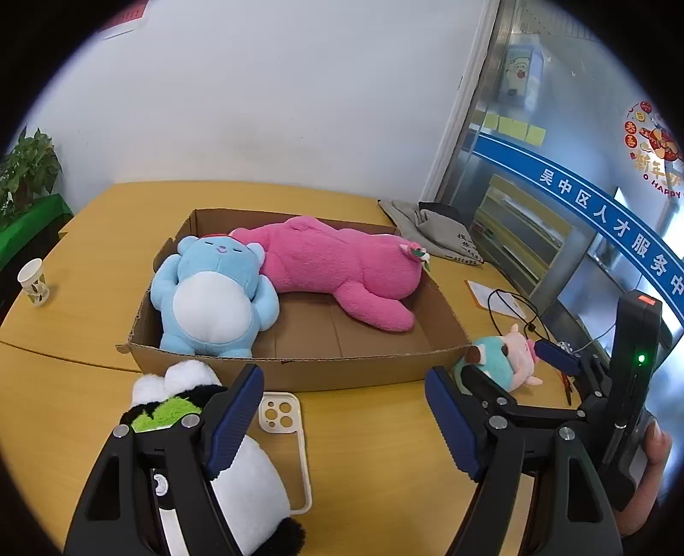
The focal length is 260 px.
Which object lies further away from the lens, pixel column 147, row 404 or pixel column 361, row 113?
pixel column 361, row 113
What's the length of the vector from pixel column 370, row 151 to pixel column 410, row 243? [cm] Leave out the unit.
63.5
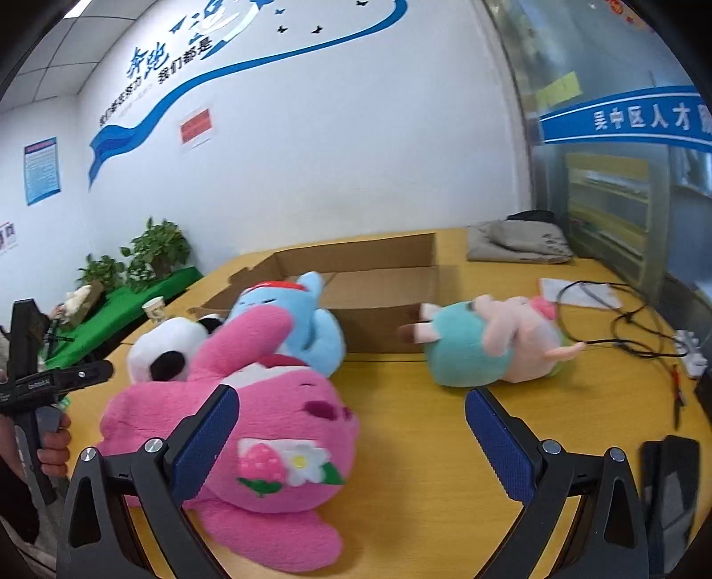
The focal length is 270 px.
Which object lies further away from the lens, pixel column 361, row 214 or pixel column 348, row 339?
pixel column 361, row 214
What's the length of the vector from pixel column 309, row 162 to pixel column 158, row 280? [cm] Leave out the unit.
104.7
